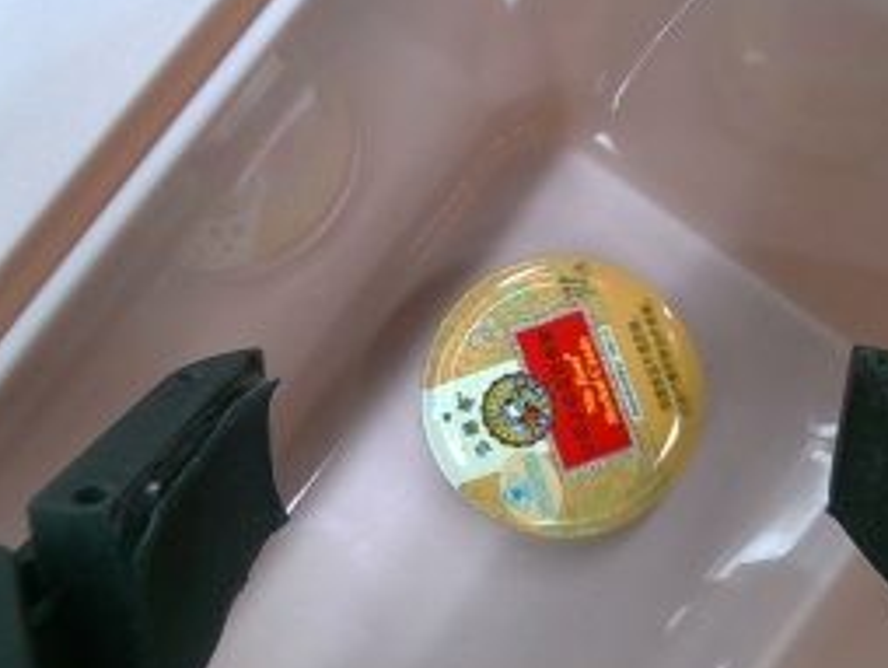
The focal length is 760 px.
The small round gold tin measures 67 mm across.
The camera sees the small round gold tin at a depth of 185 mm.
